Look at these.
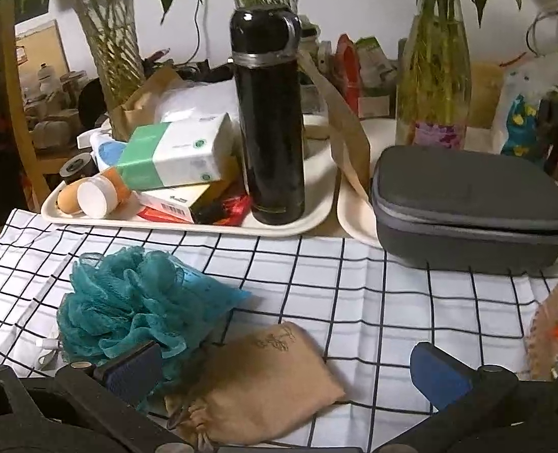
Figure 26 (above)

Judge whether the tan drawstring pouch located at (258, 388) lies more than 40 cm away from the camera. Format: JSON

{"value": false}

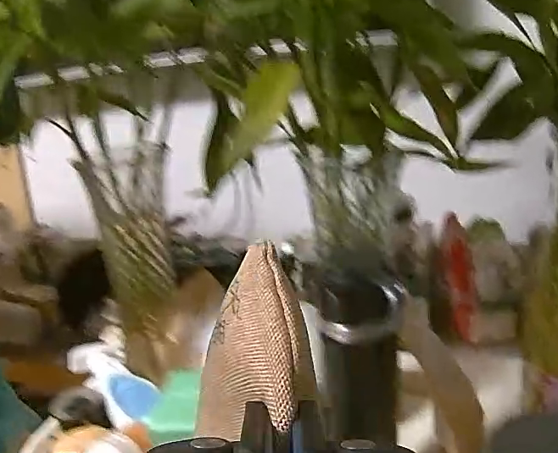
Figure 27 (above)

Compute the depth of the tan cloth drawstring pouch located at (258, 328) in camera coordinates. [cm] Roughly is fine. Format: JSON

{"value_cm": 15}

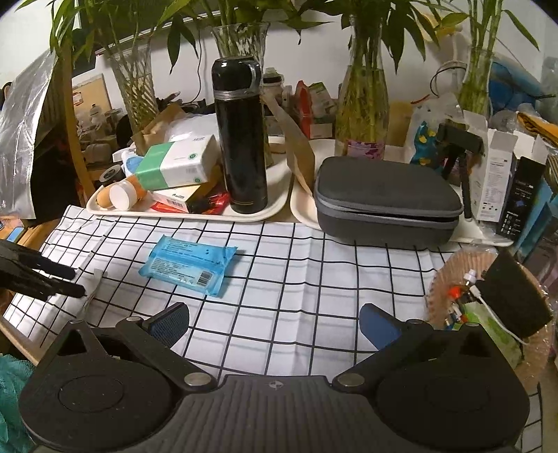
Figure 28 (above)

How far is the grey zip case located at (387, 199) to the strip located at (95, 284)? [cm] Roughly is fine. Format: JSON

{"value_cm": 44}

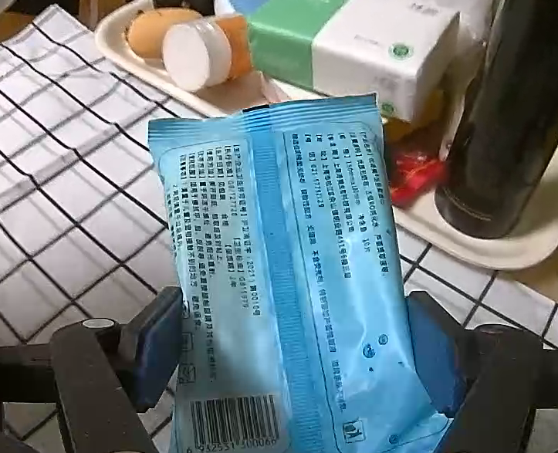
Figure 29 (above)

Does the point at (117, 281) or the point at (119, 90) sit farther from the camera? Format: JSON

{"value": "point at (119, 90)"}

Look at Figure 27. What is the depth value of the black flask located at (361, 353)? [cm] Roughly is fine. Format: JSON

{"value_cm": 47}

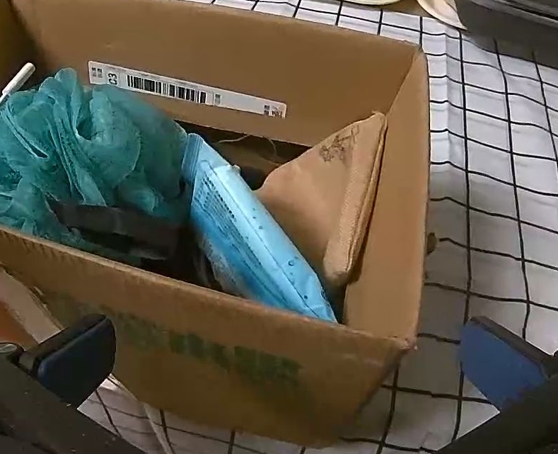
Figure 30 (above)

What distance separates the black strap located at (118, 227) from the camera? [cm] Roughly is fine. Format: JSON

{"value_cm": 22}

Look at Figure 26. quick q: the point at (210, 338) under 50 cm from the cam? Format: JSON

{"value": true}

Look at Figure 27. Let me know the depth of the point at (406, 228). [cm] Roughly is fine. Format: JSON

{"value_cm": 97}

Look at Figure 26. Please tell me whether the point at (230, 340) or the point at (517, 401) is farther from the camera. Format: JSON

{"value": "point at (230, 340)"}

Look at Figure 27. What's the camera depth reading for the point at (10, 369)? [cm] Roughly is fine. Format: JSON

{"value_cm": 102}

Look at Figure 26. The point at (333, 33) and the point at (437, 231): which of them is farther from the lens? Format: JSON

{"value": "point at (333, 33)"}

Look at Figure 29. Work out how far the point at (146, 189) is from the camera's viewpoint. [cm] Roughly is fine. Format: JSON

{"value_cm": 39}

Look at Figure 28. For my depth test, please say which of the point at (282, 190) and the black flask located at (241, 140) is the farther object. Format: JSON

{"value": "point at (282, 190)"}

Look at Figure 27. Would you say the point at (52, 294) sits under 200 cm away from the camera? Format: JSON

{"value": true}

